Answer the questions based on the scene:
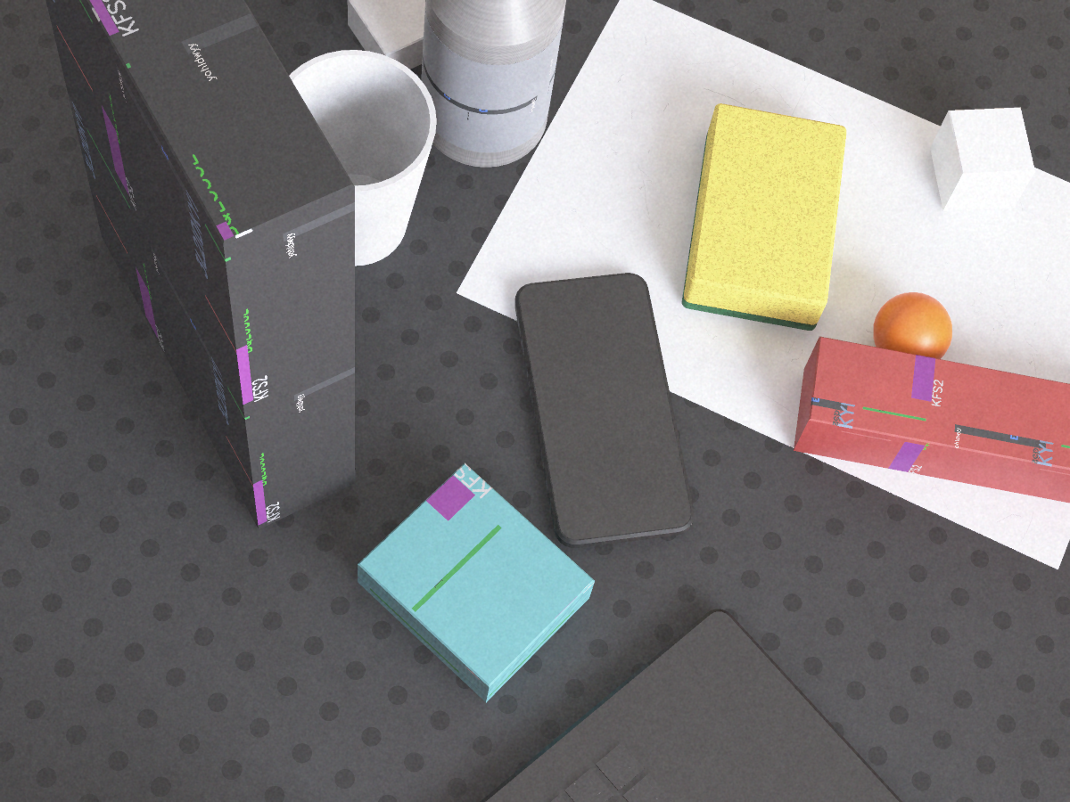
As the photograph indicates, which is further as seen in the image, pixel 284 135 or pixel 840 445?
pixel 840 445

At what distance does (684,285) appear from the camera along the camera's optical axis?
3.478 ft

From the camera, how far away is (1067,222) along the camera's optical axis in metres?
1.097

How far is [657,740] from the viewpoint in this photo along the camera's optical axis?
0.951 m

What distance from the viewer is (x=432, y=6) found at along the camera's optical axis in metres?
0.985

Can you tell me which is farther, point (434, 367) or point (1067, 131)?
point (1067, 131)

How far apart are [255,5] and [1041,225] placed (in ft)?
1.445

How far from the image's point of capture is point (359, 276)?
3.446 ft

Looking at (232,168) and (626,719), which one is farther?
(626,719)

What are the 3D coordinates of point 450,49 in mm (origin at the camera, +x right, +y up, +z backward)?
(-41, 171, -995)

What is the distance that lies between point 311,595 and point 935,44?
0.468 meters

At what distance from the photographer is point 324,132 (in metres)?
1.033

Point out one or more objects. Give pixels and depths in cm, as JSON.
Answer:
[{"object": "cube", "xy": [982, 159], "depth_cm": 106.3}]

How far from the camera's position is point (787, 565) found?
1.004 meters

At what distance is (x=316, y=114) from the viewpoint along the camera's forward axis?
1.018m

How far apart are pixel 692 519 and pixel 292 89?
346mm

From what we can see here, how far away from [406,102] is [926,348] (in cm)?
28.6

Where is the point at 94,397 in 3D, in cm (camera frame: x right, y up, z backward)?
(-21.8, 0.2, -101.1)
